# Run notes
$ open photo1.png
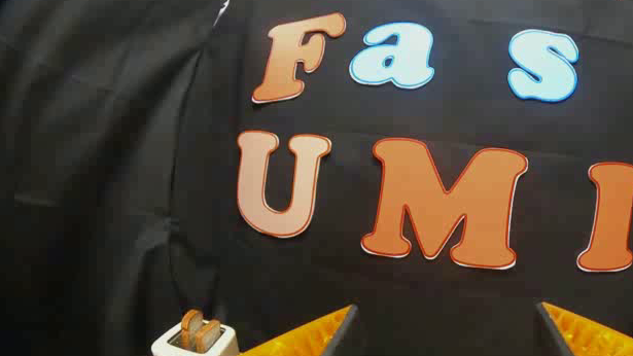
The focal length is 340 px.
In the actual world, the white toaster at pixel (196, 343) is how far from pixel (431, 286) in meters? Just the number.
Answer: 0.523
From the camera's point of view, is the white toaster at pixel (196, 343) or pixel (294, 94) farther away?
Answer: pixel (294, 94)
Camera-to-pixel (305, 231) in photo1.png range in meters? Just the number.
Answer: 0.839
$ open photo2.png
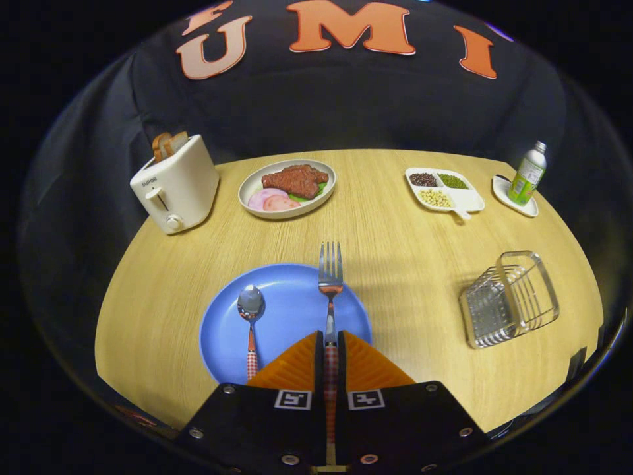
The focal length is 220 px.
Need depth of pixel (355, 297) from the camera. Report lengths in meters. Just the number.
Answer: 0.231
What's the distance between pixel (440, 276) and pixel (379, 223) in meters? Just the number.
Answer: 0.142
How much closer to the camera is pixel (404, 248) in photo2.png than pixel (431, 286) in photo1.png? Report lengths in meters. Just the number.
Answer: 0.382
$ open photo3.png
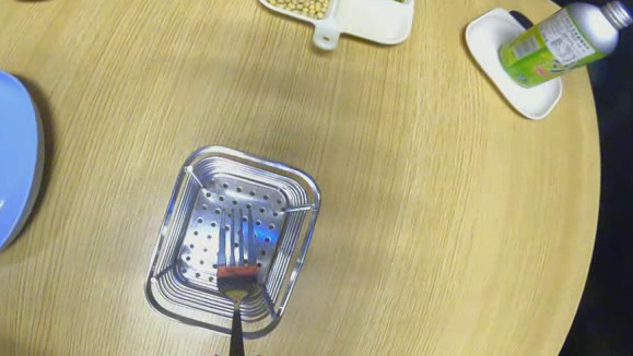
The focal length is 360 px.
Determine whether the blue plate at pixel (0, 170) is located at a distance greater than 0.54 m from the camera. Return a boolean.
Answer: false
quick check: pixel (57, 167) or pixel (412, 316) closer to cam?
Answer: pixel (57, 167)
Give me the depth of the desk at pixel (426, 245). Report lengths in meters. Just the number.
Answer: 0.300
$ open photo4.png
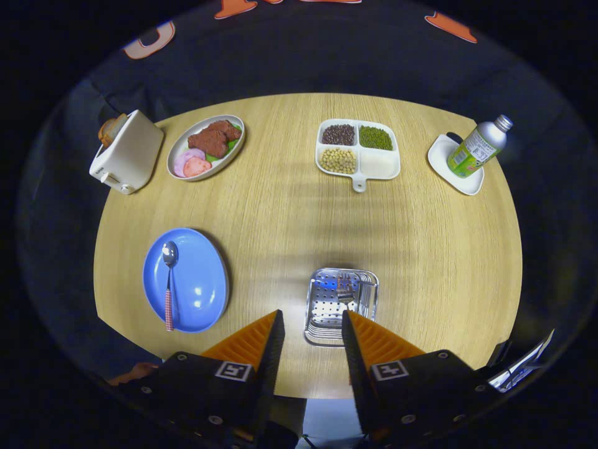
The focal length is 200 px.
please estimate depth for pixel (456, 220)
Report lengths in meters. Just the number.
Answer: 0.290
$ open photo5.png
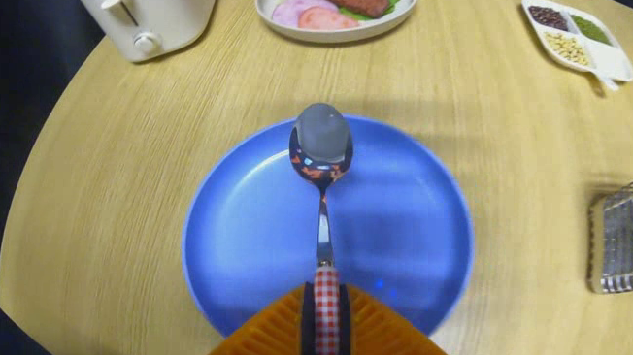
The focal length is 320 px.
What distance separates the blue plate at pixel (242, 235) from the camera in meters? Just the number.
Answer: 0.235
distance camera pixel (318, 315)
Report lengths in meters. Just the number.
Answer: 0.124
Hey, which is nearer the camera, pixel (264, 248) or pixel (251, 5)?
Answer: pixel (264, 248)
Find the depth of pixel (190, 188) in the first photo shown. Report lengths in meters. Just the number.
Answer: 1.007
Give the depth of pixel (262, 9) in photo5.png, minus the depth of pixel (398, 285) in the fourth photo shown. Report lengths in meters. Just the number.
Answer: 0.062
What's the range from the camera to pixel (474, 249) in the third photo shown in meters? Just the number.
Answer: 0.309
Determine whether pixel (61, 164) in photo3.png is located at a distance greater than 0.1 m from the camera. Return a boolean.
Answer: true
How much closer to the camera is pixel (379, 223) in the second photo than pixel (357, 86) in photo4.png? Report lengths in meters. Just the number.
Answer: 0.082
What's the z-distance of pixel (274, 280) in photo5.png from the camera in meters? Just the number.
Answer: 0.220
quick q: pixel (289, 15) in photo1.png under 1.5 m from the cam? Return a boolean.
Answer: true
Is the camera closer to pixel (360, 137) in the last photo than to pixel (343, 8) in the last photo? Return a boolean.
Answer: true
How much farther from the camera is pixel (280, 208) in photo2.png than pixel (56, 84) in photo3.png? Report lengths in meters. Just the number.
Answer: 0.131
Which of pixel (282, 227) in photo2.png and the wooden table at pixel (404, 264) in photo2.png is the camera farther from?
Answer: pixel (282, 227) in photo2.png
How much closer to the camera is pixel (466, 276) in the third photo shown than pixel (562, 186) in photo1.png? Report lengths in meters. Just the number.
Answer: 0.271
